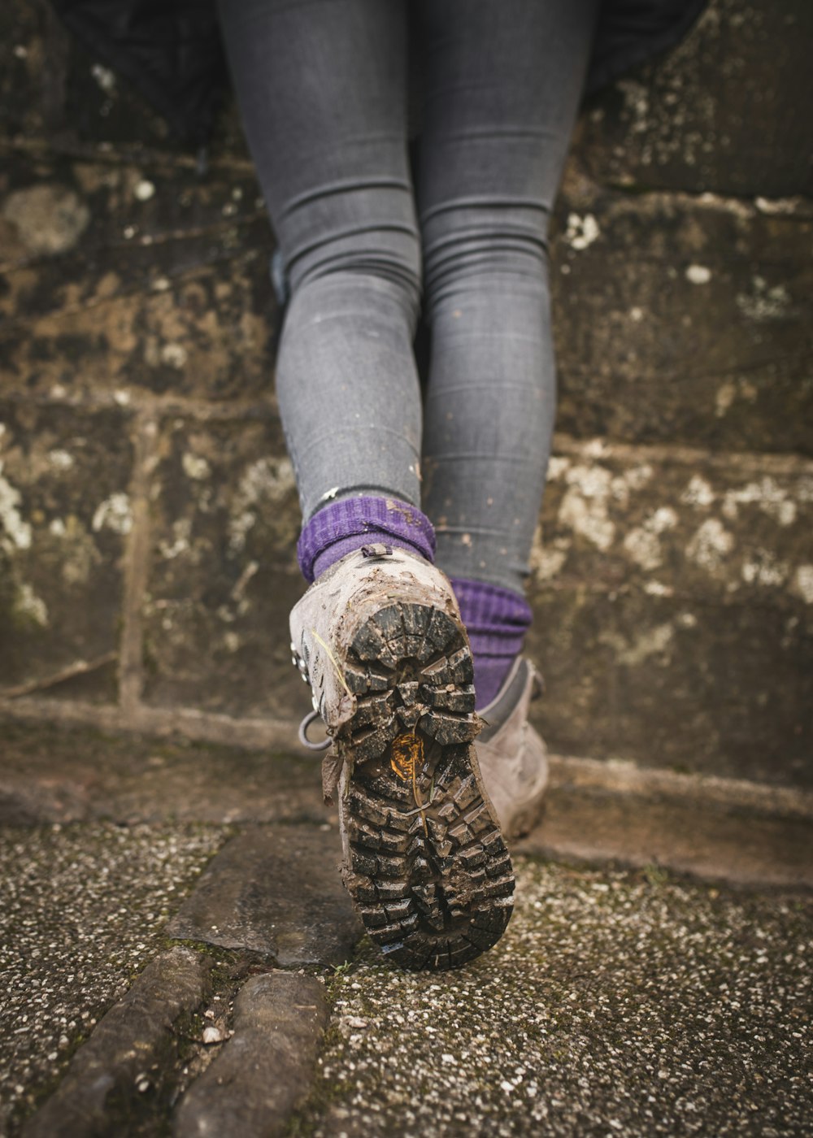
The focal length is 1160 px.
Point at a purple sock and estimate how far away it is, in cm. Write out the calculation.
Location: (361, 532)
Endpoints: (297, 543), (428, 520)
Apparent span = sqrt((428 - 297)**2 + (543 - 520)**2) = 133 px
Physical span ~ 8.7 cm
Depth = focal length * physical span / apparent span = 1160 * 8.7 / 133 = 75.9 cm
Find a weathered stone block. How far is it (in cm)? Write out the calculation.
Location: (222, 569)
Endpoints: (222, 423), (222, 708)
Apparent span = 708 - 423 = 285 px
Physical span ~ 29.3 cm
Depth = focal length * physical span / apparent span = 1160 * 29.3 / 285 = 119.3 cm
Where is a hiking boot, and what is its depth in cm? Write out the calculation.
Location: (403, 756)
Endpoints: (363, 551), (448, 967)
Apparent span = sqrt((448 - 363)**2 + (967 - 551)**2) = 425 px
Physical span ~ 26.2 cm
Depth = focal length * physical span / apparent span = 1160 * 26.2 / 425 = 71.5 cm
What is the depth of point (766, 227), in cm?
112.0
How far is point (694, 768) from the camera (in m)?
1.198
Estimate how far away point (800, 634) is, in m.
1.164
